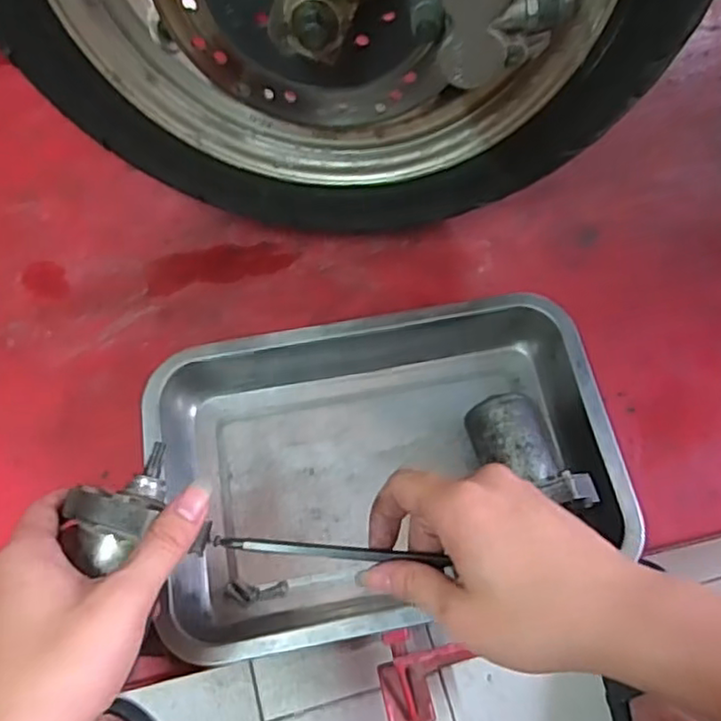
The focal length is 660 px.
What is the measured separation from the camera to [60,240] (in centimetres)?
58.0

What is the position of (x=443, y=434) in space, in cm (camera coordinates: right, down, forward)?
(6.2, 5.5, 49.2)

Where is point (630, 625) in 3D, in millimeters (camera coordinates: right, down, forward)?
(107, 105, 259)

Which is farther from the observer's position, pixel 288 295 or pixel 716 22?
pixel 716 22

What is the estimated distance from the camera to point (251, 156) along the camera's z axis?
491 mm

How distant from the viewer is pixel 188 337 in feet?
1.76

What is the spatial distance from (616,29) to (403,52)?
0.13 metres

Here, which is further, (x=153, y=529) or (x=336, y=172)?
(x=336, y=172)

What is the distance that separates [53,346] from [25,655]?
12.70 inches

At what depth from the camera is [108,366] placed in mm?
526

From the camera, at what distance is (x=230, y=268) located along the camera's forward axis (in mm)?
561

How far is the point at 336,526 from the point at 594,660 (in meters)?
0.23

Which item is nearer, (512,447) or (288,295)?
(512,447)

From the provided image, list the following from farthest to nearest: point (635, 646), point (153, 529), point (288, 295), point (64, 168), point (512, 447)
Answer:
point (64, 168)
point (288, 295)
point (512, 447)
point (153, 529)
point (635, 646)

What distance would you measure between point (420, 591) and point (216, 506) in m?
0.20

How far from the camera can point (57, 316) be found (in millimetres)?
549

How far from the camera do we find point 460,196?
494 mm

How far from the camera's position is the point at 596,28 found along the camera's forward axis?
1.288 feet

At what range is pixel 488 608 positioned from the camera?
0.28m

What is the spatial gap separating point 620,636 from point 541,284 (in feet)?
1.09

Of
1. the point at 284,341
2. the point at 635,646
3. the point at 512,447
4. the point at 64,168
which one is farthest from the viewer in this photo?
the point at 64,168

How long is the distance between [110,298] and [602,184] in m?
0.43

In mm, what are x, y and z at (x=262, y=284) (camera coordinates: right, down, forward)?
(-81, -63, 553)
